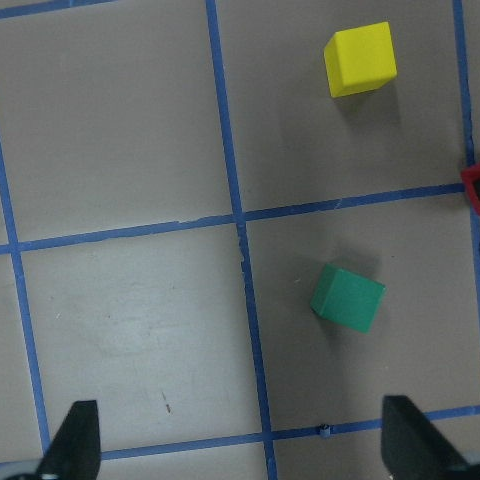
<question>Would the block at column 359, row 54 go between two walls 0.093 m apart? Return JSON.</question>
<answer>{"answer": true}</answer>
